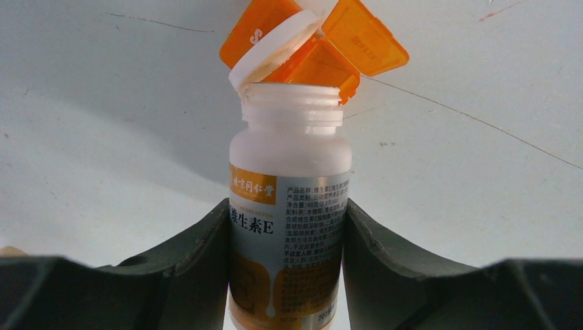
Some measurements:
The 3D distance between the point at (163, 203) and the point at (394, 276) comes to 20.4 cm.
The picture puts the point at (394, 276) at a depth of 6.9 cm.
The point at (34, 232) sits 30.2 cm from the camera.
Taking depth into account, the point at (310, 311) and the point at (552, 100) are 14.0 cm apart.
